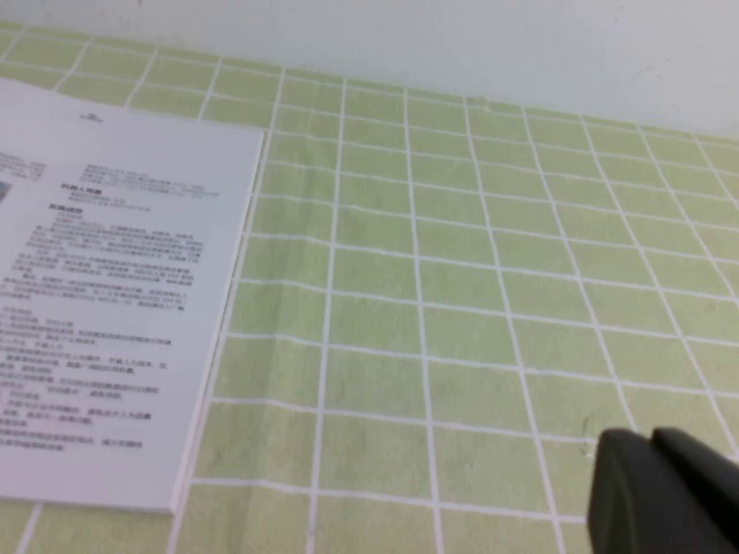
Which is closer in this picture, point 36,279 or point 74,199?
point 36,279

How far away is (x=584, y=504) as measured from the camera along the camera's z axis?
0.30m

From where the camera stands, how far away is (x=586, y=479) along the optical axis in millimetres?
307

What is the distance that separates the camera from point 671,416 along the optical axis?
1.137 ft

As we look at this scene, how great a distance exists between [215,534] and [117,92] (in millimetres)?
342

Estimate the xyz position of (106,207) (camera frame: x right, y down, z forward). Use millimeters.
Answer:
(-142, -47, 385)

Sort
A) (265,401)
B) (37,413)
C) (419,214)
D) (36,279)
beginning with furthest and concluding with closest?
(419,214)
(36,279)
(265,401)
(37,413)

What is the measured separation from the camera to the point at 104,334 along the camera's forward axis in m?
0.32

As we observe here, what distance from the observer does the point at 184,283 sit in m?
0.35

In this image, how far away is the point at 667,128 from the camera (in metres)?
0.61

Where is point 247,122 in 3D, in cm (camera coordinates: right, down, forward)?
(-8.3, -11.8, 48.8)

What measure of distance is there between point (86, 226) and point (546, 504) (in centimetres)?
26.5

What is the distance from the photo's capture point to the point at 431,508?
0.924ft

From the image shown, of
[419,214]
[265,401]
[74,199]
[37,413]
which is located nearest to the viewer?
[37,413]

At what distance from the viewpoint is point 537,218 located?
0.46 meters

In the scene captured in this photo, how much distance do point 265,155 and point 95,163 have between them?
0.343 feet

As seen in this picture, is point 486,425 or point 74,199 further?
point 74,199

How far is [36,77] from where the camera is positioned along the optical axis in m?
0.48

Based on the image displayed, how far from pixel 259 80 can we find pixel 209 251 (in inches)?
8.49

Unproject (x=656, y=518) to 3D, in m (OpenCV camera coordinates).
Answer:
(0.035, 0.028, 0.087)

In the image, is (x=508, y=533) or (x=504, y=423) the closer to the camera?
(x=508, y=533)

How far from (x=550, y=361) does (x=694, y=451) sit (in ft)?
0.85

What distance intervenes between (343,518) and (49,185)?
25.1 cm
